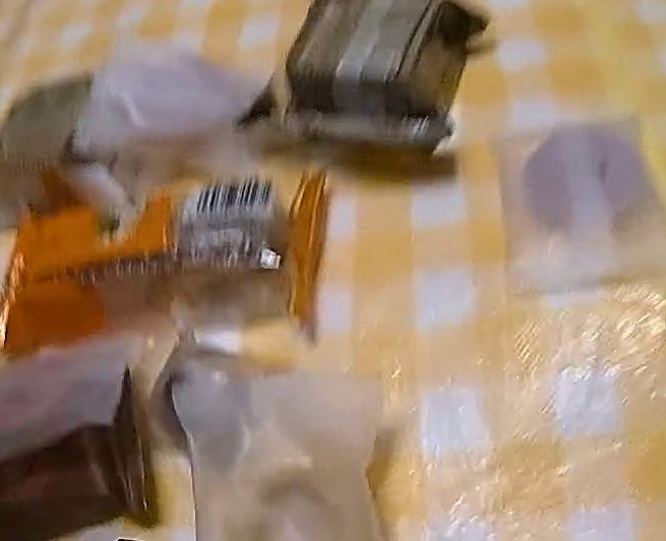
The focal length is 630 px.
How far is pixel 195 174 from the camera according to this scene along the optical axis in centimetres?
24.7

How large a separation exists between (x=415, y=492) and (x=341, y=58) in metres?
0.151

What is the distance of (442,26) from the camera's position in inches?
9.01

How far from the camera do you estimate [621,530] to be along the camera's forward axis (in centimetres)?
14.2

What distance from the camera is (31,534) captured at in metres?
0.182

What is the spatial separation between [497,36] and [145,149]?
15.2 cm

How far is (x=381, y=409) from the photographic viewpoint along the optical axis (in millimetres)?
167

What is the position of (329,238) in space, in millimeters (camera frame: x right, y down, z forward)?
(-1, -11, 218)

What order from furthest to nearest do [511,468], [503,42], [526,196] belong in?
1. [503,42]
2. [526,196]
3. [511,468]

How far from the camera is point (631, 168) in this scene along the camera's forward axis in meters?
0.187

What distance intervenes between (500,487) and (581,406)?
0.032 m

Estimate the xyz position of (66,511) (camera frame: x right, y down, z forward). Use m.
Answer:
(-0.089, 0.073, 0.180)

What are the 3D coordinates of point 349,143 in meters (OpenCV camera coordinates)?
(0.005, -0.048, 0.236)

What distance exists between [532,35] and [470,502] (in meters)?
0.194

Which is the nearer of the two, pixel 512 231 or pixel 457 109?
pixel 512 231

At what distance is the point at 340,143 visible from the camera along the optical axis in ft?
0.778

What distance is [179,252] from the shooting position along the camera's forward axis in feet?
0.648

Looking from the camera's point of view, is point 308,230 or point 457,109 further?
point 457,109

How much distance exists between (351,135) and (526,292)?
0.272 ft

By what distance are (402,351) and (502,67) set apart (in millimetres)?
130

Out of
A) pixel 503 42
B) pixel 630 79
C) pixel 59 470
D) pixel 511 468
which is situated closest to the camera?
pixel 511 468

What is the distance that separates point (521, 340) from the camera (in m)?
0.177

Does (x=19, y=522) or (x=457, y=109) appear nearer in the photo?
(x=19, y=522)
